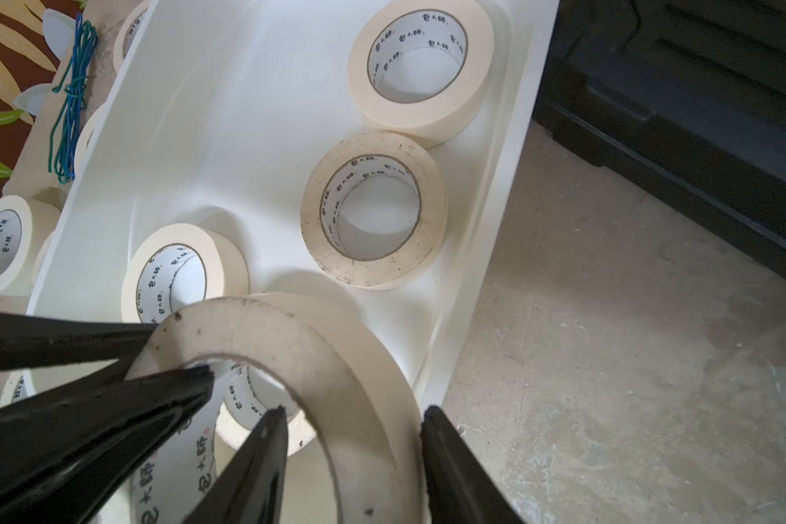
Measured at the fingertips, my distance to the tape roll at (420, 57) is 29.9 cm.
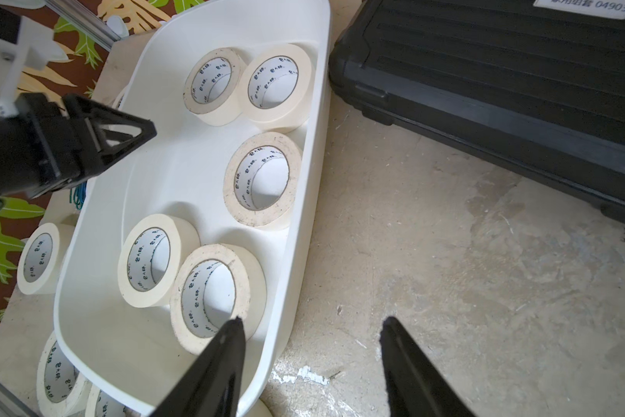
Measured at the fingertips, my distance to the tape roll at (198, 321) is 28.6 cm.
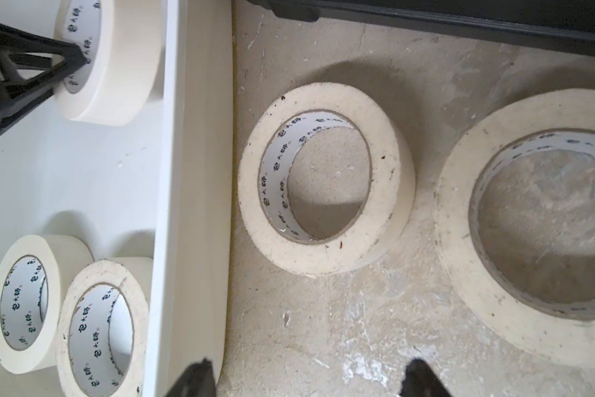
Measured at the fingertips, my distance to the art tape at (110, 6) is 27.2 cm.
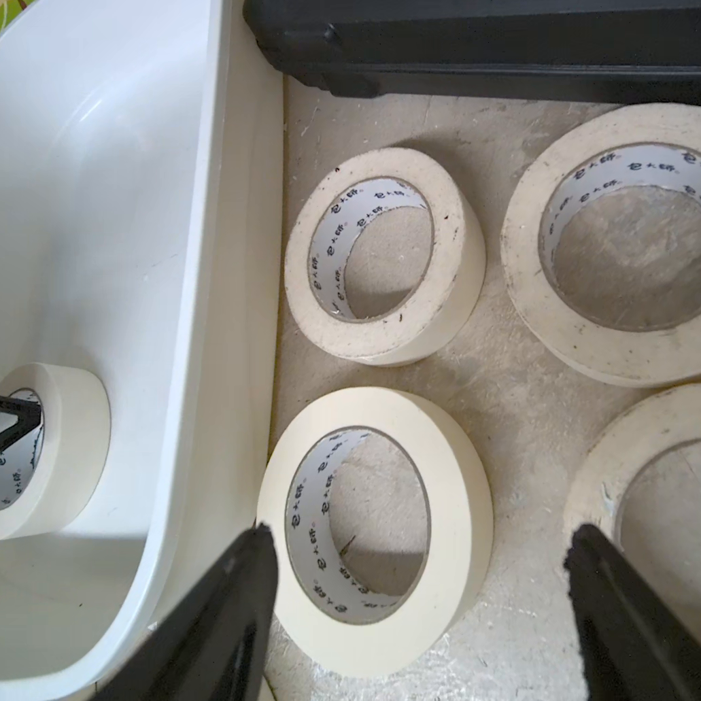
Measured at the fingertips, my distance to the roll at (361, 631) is 14.3 cm.
